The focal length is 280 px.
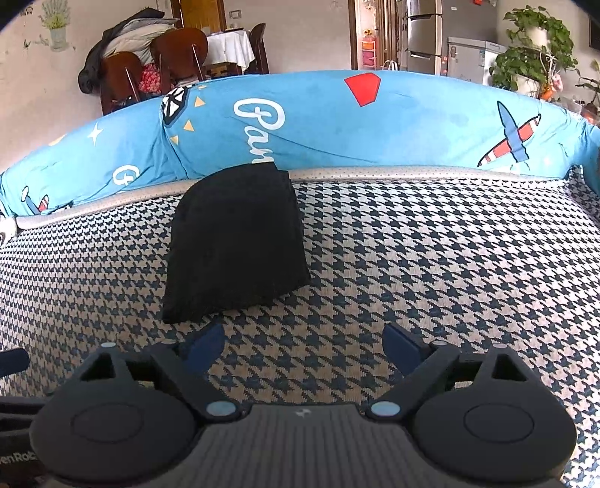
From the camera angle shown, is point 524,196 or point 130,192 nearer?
point 524,196

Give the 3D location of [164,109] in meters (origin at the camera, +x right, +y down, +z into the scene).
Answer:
(-0.248, -0.272, 0.404)

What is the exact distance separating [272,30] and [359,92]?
12.674ft

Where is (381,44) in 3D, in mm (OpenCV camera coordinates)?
(1291, -3516, 3414)

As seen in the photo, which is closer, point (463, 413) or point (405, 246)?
point (463, 413)

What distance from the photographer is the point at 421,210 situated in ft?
1.192

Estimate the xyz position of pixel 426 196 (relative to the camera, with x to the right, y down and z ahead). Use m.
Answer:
(0.187, -0.097, 0.385)

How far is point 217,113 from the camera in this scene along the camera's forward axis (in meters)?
0.410

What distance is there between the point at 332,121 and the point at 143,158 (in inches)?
13.94

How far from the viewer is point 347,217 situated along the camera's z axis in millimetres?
360

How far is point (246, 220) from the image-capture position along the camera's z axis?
303 millimetres

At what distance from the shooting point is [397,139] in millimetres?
419

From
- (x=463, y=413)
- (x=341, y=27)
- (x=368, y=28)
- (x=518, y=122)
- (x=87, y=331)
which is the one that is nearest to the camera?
(x=463, y=413)

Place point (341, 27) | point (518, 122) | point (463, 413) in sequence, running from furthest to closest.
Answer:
1. point (341, 27)
2. point (518, 122)
3. point (463, 413)

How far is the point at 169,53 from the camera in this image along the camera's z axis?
3.787ft

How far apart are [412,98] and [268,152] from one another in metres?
0.265

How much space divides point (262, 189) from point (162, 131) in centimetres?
26.4

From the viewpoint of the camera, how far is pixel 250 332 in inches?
10.34

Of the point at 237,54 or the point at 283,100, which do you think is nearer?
the point at 283,100

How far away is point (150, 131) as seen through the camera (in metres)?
0.420

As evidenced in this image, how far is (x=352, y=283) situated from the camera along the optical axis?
29.2cm

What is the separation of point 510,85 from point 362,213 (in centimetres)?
152.4

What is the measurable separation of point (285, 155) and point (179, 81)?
4.945 feet
